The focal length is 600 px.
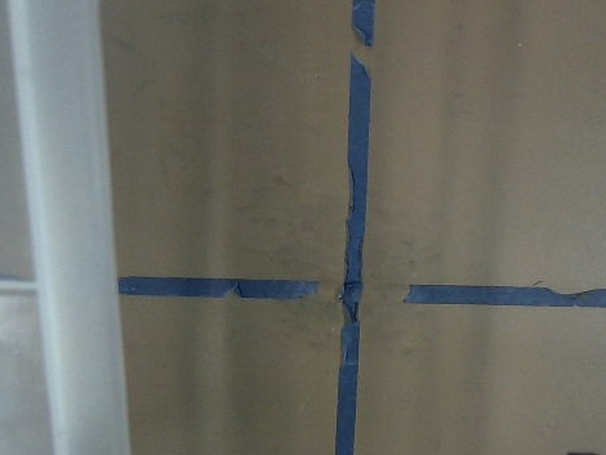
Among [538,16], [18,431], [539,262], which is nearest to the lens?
[538,16]

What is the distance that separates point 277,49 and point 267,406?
182 millimetres

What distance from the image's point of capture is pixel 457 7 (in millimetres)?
276

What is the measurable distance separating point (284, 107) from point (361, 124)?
0.038m

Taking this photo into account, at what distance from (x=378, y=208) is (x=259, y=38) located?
98mm

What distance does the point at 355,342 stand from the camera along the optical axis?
309 mm

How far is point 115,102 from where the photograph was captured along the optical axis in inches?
11.30

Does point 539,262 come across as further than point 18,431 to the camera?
No

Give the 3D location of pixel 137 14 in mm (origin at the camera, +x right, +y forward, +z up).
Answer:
(-75, 279, 96)

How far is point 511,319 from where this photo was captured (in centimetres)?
30.6

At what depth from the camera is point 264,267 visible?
30.2cm

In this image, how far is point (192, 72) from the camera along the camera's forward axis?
28.4 centimetres

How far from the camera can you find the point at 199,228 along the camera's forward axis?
0.979 feet

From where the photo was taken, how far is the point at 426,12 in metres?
0.277

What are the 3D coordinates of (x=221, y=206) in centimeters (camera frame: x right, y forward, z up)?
(-4.0, 29.6, 1.0)

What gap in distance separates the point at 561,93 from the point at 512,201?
56mm

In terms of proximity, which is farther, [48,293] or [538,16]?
[48,293]

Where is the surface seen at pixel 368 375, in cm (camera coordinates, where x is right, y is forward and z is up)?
(3.5, 31.3, -7.9)

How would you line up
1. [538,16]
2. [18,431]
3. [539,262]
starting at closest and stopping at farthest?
[538,16]
[539,262]
[18,431]

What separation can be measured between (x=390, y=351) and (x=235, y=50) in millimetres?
168

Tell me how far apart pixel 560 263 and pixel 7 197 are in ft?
0.907

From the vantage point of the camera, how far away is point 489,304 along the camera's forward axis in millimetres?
304
